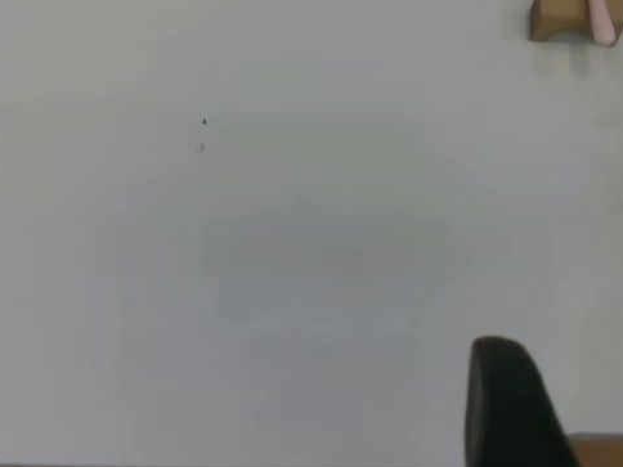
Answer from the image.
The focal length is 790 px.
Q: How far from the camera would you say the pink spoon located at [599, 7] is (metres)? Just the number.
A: 0.534
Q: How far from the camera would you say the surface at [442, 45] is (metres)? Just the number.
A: 0.569
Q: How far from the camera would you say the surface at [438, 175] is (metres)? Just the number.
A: 0.524
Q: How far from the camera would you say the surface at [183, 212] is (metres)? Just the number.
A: 0.518
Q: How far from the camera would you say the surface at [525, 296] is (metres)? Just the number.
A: 0.486
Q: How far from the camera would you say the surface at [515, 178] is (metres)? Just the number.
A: 0.521
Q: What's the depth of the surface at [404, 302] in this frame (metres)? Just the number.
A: 0.487
